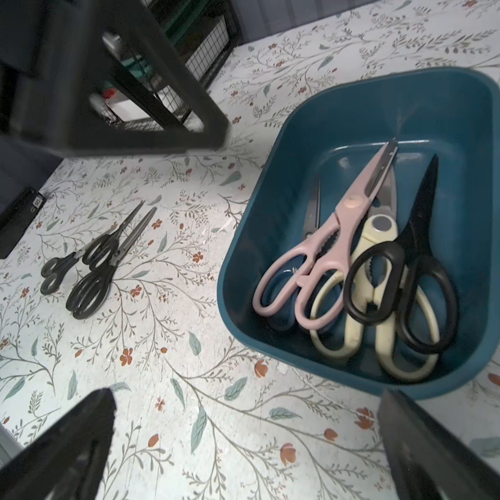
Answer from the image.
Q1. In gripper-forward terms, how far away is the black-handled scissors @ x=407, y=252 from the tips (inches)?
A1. 4.9in

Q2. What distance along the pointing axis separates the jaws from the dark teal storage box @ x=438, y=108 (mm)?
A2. 210mm

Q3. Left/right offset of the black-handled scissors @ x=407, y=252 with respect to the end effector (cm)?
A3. 11.7cm right

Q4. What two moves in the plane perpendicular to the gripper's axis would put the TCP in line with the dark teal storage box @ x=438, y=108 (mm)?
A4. 164mm right / 78mm up

